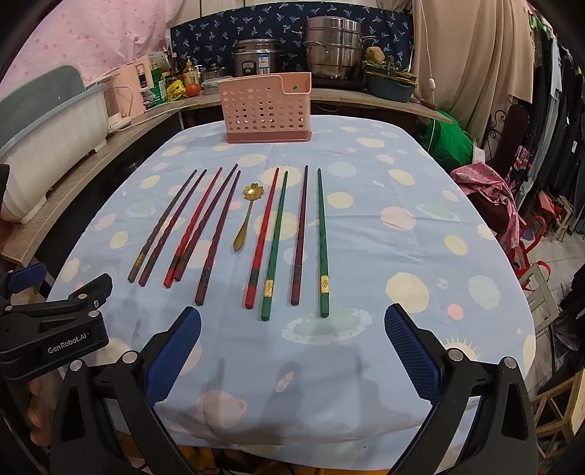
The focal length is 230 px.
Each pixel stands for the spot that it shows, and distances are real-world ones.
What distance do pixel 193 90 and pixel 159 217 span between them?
94.0cm

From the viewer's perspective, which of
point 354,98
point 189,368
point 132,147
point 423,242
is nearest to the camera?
point 189,368

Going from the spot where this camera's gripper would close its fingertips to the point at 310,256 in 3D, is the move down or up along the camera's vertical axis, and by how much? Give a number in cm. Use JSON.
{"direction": "up", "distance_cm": 2.5}

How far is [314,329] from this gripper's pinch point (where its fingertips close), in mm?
62

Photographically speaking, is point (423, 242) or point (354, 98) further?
point (354, 98)

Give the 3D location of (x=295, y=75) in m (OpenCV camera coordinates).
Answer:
(0.002, -0.355, 0.374)

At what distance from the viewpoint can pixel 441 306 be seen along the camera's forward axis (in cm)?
18.3

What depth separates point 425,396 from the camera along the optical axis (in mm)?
61

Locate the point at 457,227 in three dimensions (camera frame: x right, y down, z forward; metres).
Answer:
(0.229, -0.026, 0.256)

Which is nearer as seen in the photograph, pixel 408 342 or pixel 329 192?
pixel 408 342

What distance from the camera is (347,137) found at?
45.2 centimetres

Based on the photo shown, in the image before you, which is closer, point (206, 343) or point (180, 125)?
point (206, 343)

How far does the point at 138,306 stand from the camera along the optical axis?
191 mm

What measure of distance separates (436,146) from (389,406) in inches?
43.82

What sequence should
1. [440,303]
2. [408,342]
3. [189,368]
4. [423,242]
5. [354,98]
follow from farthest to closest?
[354,98] → [423,242] → [440,303] → [189,368] → [408,342]

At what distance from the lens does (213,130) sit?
52.9 centimetres

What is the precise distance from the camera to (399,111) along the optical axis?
29.67 inches

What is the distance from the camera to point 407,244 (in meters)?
0.238

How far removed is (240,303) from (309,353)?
7.6cm

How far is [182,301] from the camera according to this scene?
0.198 metres

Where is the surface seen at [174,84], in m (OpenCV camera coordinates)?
(-0.621, -0.840, 0.832)

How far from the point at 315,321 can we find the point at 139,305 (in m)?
0.180

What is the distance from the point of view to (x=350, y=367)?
155mm

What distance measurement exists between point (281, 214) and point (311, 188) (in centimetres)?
7.0

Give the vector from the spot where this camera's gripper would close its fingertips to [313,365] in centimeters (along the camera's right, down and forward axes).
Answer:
(1.4, 5.6, 2.9)

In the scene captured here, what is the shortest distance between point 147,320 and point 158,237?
0.389 ft

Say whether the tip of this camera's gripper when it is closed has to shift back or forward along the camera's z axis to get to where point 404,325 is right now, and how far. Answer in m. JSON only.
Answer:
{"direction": "back", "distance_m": 0.040}
